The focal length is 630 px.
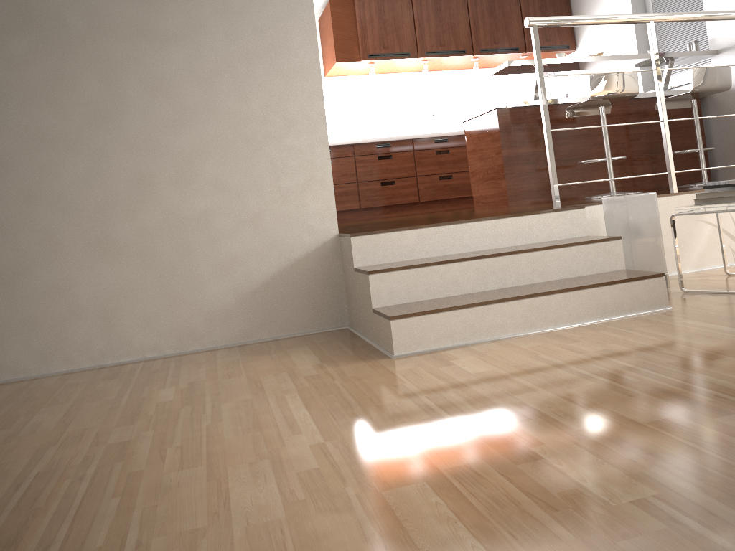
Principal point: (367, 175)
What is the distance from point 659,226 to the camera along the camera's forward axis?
314 centimetres

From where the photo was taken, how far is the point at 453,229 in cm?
294

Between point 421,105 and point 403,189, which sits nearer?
point 403,189

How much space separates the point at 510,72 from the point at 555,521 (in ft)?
13.5

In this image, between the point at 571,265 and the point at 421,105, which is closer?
the point at 571,265

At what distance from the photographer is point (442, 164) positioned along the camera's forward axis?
6395mm

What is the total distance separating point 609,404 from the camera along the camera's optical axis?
156cm

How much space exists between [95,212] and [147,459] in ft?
4.94

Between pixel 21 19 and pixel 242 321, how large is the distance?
1672 millimetres

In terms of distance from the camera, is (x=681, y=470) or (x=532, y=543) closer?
(x=532, y=543)

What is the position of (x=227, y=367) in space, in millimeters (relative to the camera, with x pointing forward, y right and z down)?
(2449, -544, 751)

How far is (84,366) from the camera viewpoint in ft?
8.93

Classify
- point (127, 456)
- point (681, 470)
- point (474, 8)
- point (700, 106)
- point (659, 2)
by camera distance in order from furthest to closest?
1. point (474, 8)
2. point (659, 2)
3. point (700, 106)
4. point (127, 456)
5. point (681, 470)

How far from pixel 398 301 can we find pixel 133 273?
1194mm

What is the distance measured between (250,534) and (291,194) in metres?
1.98

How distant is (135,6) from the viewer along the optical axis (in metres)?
2.90

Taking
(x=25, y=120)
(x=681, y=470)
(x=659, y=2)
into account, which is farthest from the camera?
(x=659, y=2)

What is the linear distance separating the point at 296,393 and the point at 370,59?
15.4 feet

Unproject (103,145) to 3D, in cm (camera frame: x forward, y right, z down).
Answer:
(282, -119, -13)

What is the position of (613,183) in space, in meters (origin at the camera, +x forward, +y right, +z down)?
(4.45, 1.74, 0.06)

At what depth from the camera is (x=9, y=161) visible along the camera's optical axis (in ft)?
8.91

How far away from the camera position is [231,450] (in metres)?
1.54

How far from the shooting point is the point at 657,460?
4.02 ft
